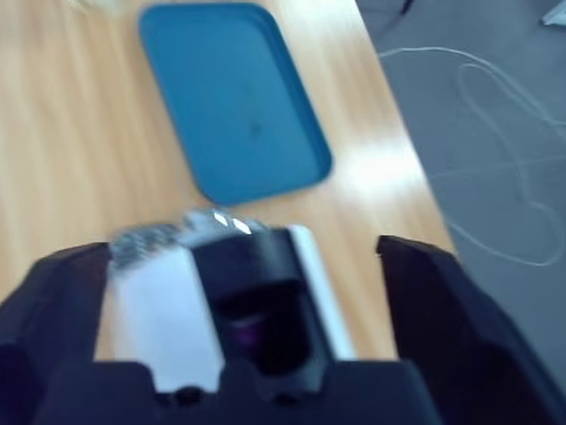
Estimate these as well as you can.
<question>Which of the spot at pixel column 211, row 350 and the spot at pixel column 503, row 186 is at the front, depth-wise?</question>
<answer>spot at pixel column 211, row 350</answer>
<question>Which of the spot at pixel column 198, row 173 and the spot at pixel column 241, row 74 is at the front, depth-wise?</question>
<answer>spot at pixel column 198, row 173</answer>
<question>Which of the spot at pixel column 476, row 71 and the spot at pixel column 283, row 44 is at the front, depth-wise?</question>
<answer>spot at pixel column 283, row 44</answer>
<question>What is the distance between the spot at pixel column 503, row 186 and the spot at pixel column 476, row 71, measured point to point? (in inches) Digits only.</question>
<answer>22.9</answer>
